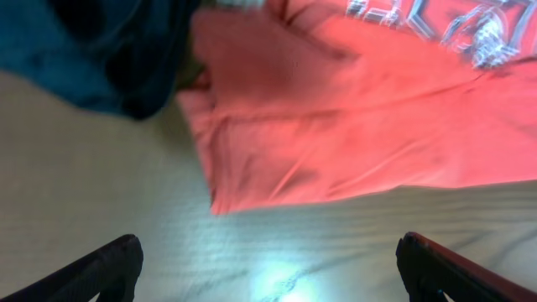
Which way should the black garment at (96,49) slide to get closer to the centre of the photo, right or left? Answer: right
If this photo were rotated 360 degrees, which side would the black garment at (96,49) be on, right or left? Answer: left
